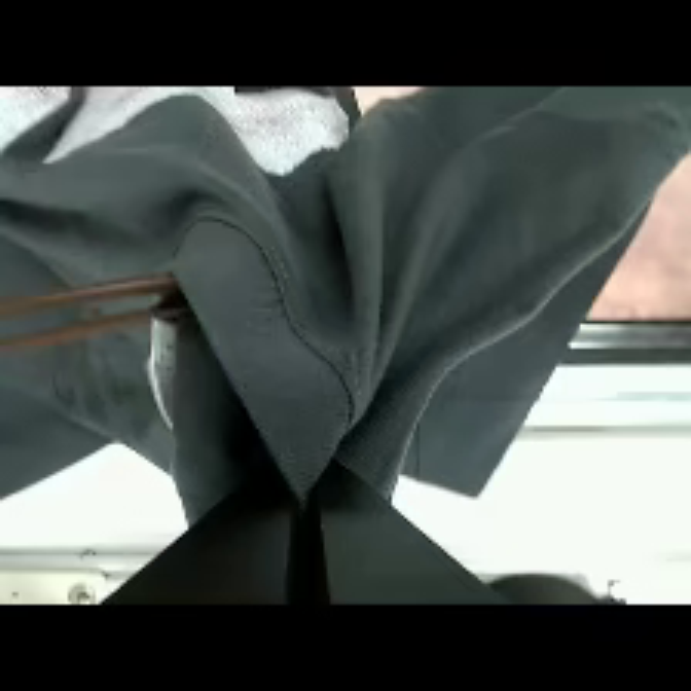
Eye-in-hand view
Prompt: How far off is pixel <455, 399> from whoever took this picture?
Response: Around 401 mm.

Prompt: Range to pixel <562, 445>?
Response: Somewhere near 429 mm.

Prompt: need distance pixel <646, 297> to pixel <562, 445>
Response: About 98 mm.

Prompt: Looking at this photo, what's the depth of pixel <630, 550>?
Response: Somewhere near 444 mm.

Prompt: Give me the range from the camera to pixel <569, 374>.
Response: I'd say 415 mm.

